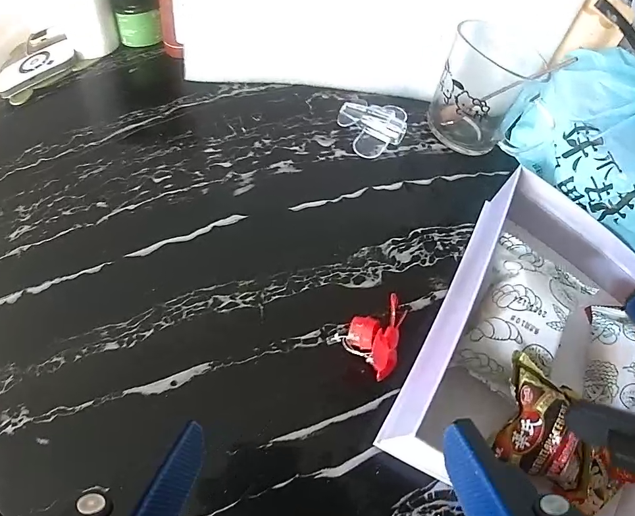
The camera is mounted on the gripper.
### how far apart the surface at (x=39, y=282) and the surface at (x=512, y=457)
Best guess: 37 cm.

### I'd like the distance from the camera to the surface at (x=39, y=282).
Close to 27 cm.

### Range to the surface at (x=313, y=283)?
About 29 cm.

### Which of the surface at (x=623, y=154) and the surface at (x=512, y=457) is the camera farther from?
I think the surface at (x=623, y=154).

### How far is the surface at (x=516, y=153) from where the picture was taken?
35 cm or so.

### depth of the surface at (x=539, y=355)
Its depth is about 23 cm.

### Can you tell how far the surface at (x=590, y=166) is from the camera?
It's roughly 26 cm from the lens.

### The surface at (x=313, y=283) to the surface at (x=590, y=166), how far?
Just about 24 cm.

